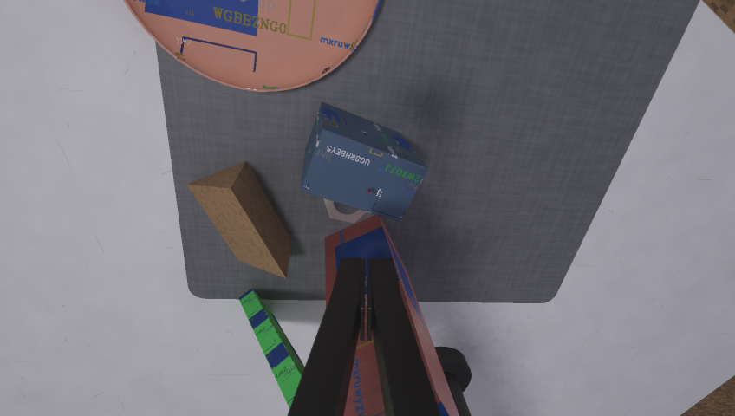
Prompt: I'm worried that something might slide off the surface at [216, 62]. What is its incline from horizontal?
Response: 26°

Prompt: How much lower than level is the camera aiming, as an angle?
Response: 62°

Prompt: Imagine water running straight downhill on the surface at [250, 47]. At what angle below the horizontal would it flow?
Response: 0°

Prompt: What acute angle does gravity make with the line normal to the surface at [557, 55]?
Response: 0°

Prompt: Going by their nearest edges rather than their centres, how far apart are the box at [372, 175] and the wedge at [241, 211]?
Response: 50 millimetres

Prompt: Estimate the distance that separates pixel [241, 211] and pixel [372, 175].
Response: 105 millimetres

